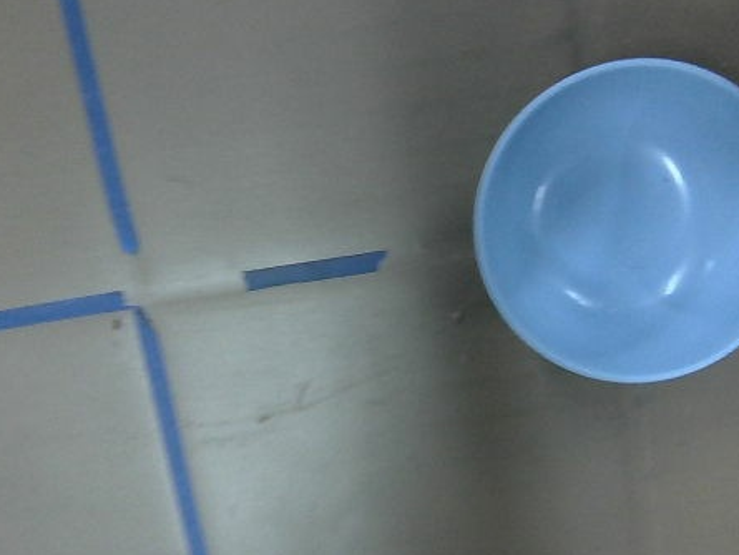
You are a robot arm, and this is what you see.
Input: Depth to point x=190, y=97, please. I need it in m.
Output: Approximately 0.351 metres.
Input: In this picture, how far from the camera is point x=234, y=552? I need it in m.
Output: Approximately 0.370 metres.
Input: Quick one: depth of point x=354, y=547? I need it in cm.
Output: Approximately 36.4 centimetres.
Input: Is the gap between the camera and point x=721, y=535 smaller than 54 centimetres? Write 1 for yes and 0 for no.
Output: 1
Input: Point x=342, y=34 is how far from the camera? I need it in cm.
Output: Approximately 34.2 centimetres.
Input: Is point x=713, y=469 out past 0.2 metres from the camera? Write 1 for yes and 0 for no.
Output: 1
